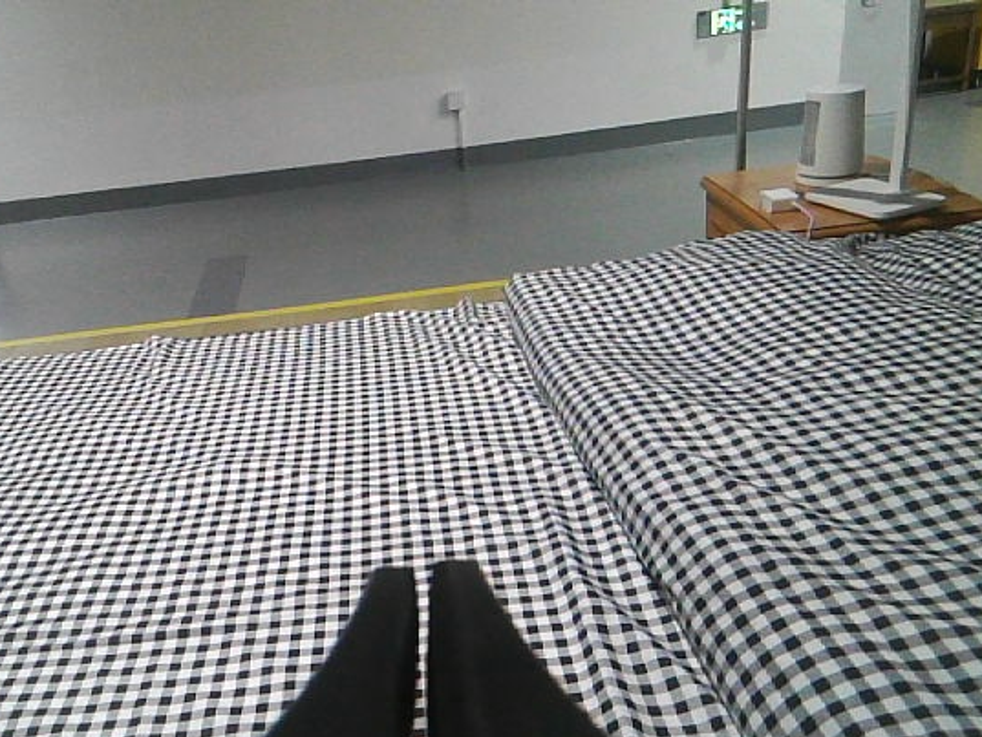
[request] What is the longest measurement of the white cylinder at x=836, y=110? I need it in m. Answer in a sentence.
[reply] The true length of the white cylinder at x=836, y=110, not its pixel size, is 0.180 meters.
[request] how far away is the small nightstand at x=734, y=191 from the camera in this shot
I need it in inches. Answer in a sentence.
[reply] The z-distance from the camera to the small nightstand at x=734, y=191 is 76.6 inches.
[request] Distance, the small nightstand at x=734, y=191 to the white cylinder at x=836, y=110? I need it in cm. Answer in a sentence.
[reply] The Euclidean distance from the small nightstand at x=734, y=191 to the white cylinder at x=836, y=110 measures 24.1 centimeters.
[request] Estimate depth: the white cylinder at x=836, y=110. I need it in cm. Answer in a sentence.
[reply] The distance between the lens and the white cylinder at x=836, y=110 is 183.2 centimeters.
